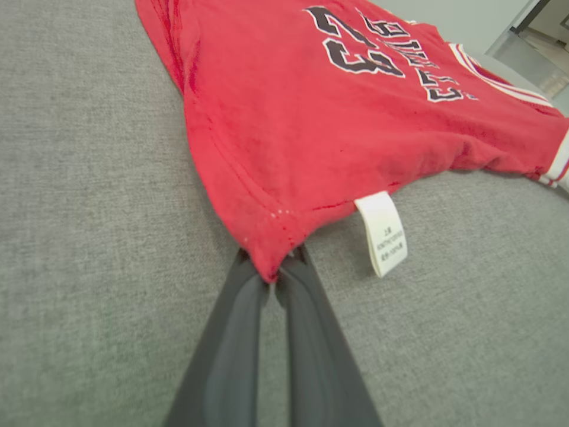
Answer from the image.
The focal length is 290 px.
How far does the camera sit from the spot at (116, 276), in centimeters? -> 9.2 centimeters.
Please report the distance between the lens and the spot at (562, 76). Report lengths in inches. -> 106.8 inches.
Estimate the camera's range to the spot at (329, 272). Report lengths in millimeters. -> 123 millimeters.
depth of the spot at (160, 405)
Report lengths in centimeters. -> 8.1 centimeters.
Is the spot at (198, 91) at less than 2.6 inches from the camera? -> No.
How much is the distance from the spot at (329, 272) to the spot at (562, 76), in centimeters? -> 389.0 centimeters.
